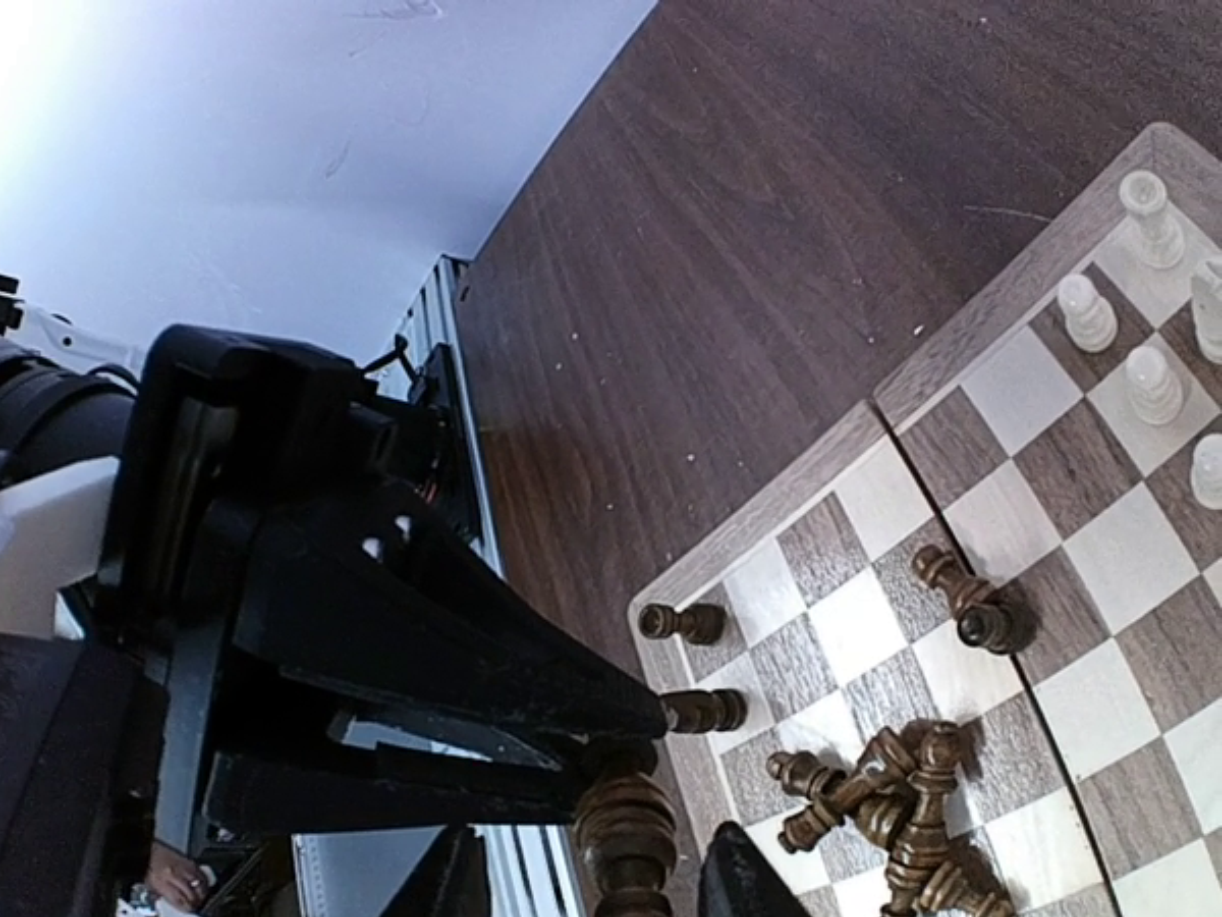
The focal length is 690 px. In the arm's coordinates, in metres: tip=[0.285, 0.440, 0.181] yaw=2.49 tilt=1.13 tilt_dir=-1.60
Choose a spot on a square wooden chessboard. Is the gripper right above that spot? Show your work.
Square wooden chessboard: pixel (1003, 449)
Spot straight below the gripper: (613, 851)
Gap right in the picture: about 0.035 m
Gap up in the picture: about 0.093 m
Picture right, in the arm's axes = (cos(yaw), sin(yaw)) = (cos(2.49), sin(2.49)) = (-0.795, 0.606)
Picture up, in the arm's axes = (-sin(yaw), cos(yaw)) = (-0.606, -0.795)
Move = gap right * picture right + gap up * picture up = 0.035 * (-0.795, 0.606) + 0.093 * (-0.606, -0.795) = (-0.084, -0.053) m
Target = tip + move = (0.285, 0.440) + (-0.084, -0.053) = (0.201, 0.387) m
Length of the move = sqrt((-0.084)^2 + (-0.053)^2) = 0.099 m
Lined up (within 0.02 m)? 0.099 >= 0.02, so no
